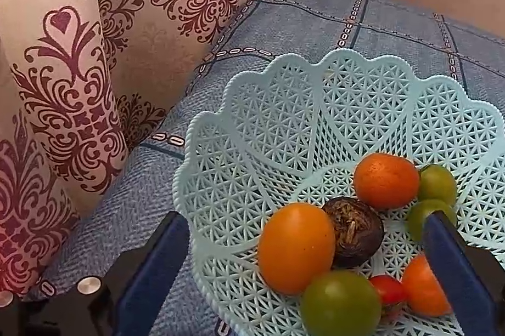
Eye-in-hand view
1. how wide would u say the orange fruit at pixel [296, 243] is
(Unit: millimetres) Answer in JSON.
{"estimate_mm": 35}
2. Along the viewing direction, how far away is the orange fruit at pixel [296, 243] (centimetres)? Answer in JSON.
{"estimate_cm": 14.1}
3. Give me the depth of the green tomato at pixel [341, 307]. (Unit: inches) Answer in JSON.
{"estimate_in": 4.7}
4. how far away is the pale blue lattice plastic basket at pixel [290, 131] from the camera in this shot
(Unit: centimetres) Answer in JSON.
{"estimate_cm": 22.2}
